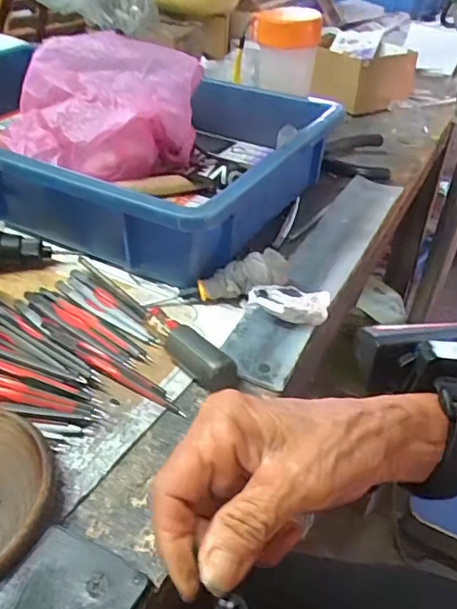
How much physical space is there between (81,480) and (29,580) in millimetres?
62

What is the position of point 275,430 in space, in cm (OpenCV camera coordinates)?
(1.9, 5.2, 22.3)

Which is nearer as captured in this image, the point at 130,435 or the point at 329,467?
the point at 329,467

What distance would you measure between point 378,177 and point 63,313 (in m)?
0.382

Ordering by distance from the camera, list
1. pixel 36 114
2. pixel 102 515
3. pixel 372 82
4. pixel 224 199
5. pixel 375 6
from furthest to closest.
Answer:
pixel 375 6, pixel 372 82, pixel 36 114, pixel 224 199, pixel 102 515

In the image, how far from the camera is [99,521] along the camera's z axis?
27.4 centimetres

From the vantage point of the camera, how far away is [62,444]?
1.010 ft

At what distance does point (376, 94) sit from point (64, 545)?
2.425ft

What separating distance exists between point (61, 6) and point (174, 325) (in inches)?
24.36

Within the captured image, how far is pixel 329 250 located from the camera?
19.21 inches

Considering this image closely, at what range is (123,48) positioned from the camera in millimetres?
536

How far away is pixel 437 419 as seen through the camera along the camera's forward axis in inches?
9.98

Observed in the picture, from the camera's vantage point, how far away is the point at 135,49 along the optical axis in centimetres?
53.7

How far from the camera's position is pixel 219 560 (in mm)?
203

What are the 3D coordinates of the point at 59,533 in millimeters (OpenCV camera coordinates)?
(-79, 108, 255)

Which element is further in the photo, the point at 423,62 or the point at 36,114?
the point at 423,62

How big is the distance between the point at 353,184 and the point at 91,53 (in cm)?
29.0

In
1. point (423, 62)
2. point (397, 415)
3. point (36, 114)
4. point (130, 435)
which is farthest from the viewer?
point (423, 62)

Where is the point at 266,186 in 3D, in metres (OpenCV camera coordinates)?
(0.032, -0.099, 0.470)

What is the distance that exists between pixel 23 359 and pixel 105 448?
8.6cm

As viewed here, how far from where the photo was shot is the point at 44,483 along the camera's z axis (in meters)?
0.267

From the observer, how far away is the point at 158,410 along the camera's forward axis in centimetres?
33.3

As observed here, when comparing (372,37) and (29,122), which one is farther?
(372,37)
